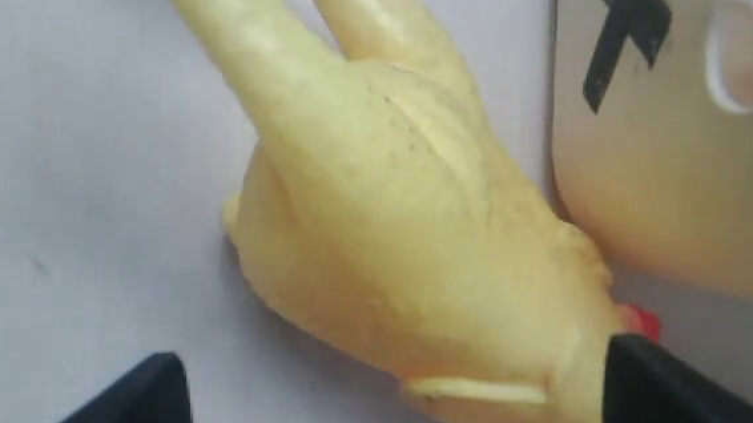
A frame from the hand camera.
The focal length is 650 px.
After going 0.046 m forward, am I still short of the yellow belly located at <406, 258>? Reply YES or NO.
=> NO
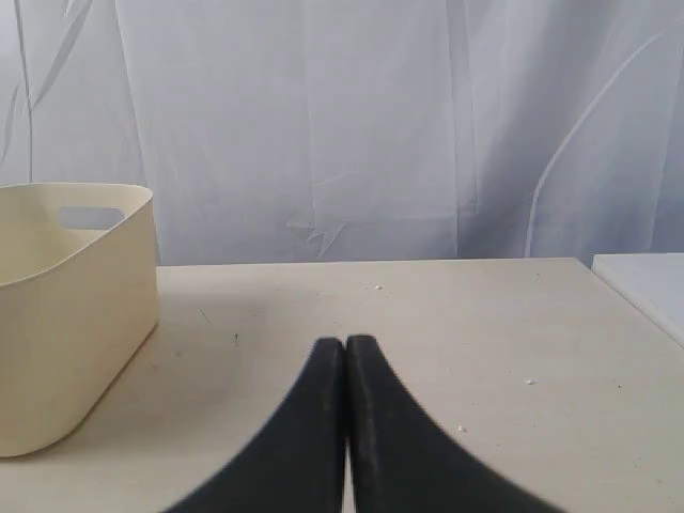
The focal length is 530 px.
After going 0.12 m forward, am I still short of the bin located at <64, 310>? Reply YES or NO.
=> YES
